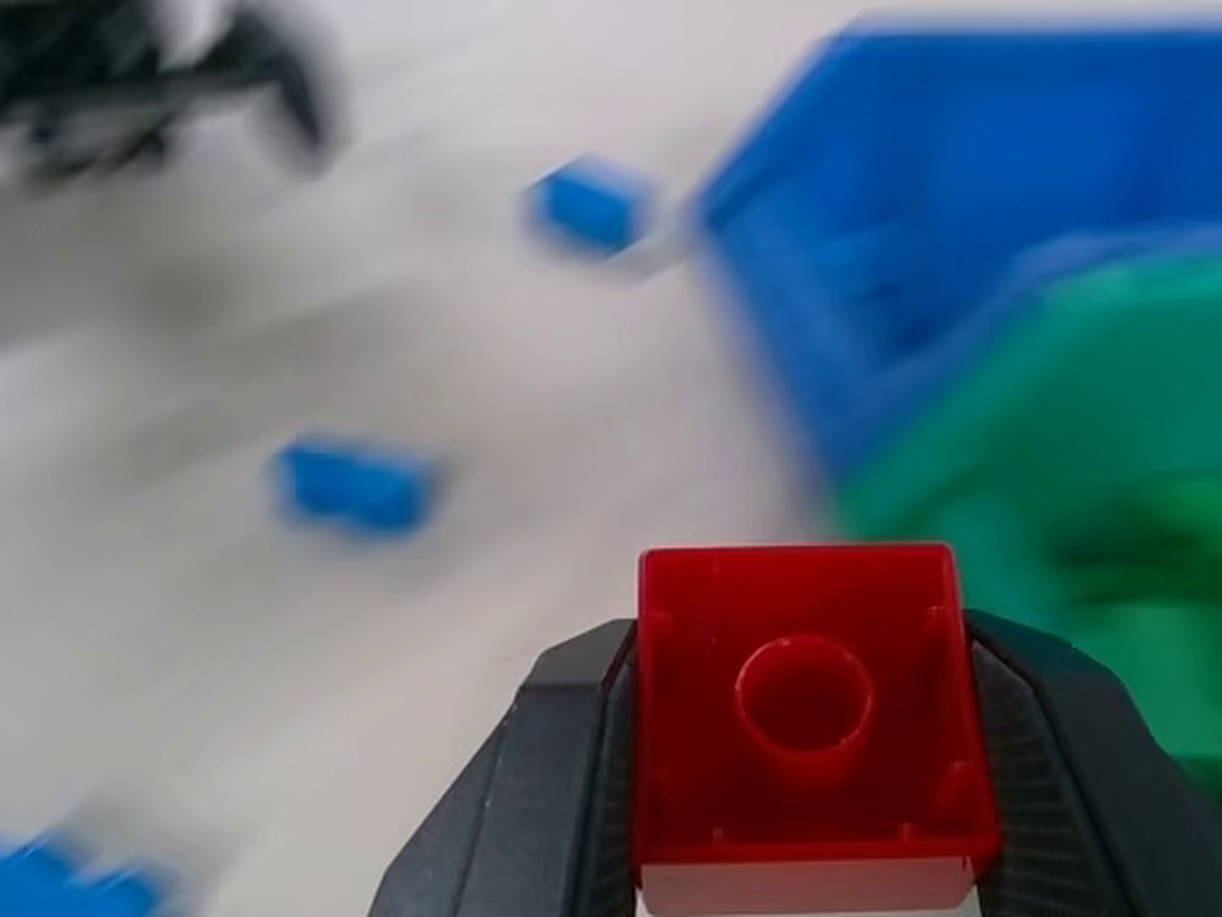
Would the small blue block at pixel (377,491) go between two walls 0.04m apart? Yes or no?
Yes.
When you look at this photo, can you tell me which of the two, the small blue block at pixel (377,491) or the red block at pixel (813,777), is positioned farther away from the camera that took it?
The small blue block.
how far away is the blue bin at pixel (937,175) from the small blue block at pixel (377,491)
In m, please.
0.177m.
